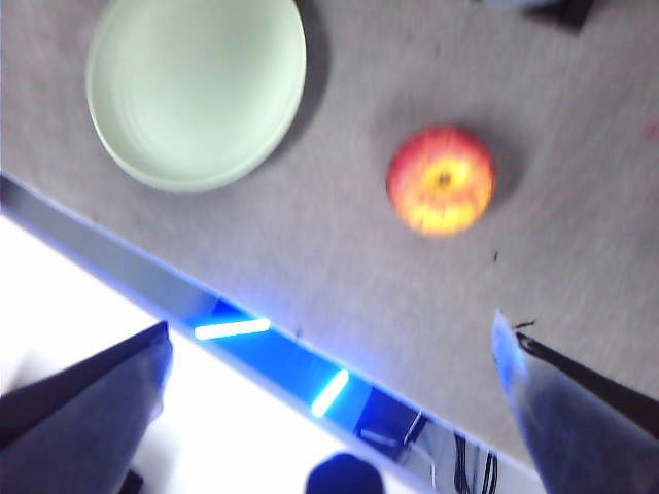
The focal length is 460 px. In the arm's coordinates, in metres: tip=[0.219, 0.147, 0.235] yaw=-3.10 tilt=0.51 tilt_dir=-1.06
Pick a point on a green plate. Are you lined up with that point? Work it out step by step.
Green plate: pixel (196, 81)
Going straight down, the gripper lands at: (408, 301)
Error right in the picture ≈ -0.180 m
Error up in the picture ≈ 0.186 m
Picture right, in the arm's axes = (cos(yaw), sin(yaw)) = (cos(-3.10), sin(-3.10)) = (-0.999, -0.042)
Picture up, in the arm's axes = (-sin(yaw), cos(yaw)) = (0.042, -0.999)
Move = error right × picture right + error up × picture up = -0.180 × (-0.999, -0.042) + 0.186 × (0.042, -0.999) = (0.188, -0.178) m
New position = tip + move = (0.219, 0.147) + (0.188, -0.178) = (0.407, -0.031) m
Distance to move = √(0.188² + (-0.178)²) = 0.259 m
Lined up (within 0.02 m)? 0.259 ≥ 0.02, so no
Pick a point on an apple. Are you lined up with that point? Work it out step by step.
Apple: pixel (440, 179)
Going straight down, the gripper lands at: (408, 301)
Error right in the picture ≈ 0.025 m
Error up in the picture ≈ 0.079 m
Picture right, in the arm's axes = (cos(yaw), sin(yaw)) = (cos(-3.10), sin(-3.10)) = (-0.999, -0.042)
Picture up, in the arm's axes = (-sin(yaw), cos(yaw)) = (0.042, -0.999)
Move = error right × picture right + error up × picture up = 0.025 × (-0.999, -0.042) + 0.079 × (0.042, -0.999) = (-0.022, -0.080) m
New position = tip + move = (0.219, 0.147) + (-0.022, -0.080) = (0.197, 0.067) m
Distance to move = √((-0.022)² + (-0.080)²) = 0.083 m
Lined up (within 0.02 m)? 0.083 ≥ 0.02, so no
